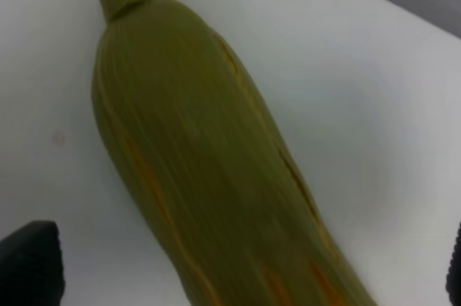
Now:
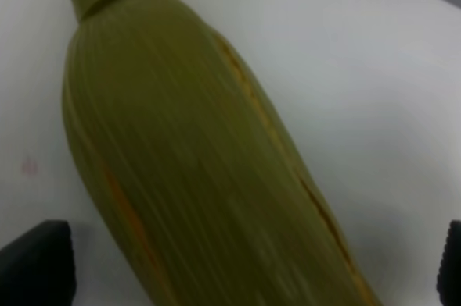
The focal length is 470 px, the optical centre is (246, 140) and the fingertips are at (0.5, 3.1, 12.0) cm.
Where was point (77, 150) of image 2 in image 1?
[104, 125]
